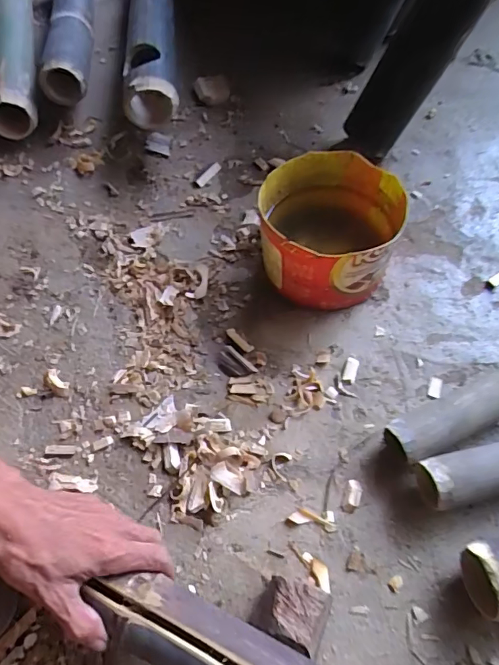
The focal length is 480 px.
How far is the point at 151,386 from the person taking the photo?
49.3 cm

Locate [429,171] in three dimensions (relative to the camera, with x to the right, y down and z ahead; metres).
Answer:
(0.232, -0.207, 0.618)

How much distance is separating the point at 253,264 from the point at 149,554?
1.095 ft

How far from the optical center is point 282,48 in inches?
32.80

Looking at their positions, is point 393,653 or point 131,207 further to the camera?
point 131,207

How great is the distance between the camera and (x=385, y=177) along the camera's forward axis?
0.509 m

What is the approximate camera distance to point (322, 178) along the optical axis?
538 millimetres

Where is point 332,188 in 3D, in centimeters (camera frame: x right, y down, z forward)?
(9.5, -16.3, 54.5)

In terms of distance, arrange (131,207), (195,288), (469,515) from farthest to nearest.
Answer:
1. (131,207)
2. (195,288)
3. (469,515)

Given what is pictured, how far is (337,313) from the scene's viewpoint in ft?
1.730

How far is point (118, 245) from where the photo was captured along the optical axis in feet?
1.933

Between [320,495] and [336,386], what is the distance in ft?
0.357

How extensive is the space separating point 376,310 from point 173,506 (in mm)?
294

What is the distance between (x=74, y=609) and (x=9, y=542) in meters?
0.063

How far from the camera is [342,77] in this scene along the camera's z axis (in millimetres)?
696

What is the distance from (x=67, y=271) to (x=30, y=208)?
129 millimetres

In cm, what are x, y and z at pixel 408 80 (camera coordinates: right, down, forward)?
(18.1, -28.6, 54.5)

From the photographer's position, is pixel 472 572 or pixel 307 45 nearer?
pixel 472 572

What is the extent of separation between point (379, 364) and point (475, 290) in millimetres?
146

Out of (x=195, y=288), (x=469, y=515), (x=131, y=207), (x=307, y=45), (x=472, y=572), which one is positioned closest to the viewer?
(x=472, y=572)

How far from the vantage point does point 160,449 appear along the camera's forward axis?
1.506 feet

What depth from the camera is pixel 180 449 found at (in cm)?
45.7

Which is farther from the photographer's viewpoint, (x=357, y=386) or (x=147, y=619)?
(x=357, y=386)
